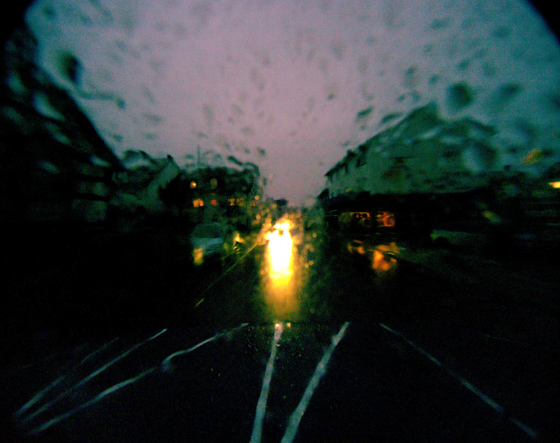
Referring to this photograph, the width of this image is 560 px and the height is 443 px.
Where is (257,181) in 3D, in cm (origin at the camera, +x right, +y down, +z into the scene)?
(-436, -784, 3662)

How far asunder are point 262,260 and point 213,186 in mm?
28638

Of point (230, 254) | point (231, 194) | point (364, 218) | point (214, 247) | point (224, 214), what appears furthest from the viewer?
point (231, 194)

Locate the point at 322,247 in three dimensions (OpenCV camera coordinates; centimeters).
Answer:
(249, 141, 1181)

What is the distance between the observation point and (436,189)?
19620 mm

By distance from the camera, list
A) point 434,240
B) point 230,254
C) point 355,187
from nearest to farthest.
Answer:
point 230,254, point 434,240, point 355,187

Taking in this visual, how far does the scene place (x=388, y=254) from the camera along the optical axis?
9245mm

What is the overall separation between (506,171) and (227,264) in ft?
199

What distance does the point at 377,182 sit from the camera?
20.6 metres

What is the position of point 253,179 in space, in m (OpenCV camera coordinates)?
(-4.68, -7.57, 33.89)

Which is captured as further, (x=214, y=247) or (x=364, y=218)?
(x=364, y=218)

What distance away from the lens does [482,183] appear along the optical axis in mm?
19033

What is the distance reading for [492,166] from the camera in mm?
18523

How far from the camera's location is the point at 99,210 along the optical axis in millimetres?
7509

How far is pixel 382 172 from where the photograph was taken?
20368 millimetres

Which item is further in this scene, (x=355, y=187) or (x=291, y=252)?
(x=355, y=187)

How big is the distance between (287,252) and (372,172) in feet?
50.3

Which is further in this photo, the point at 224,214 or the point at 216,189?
the point at 216,189

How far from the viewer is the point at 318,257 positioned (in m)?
8.78

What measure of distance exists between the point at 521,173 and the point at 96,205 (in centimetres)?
6886

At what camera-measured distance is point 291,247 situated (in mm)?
12310

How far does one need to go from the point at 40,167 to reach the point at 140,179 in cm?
3044

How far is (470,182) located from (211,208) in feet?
110
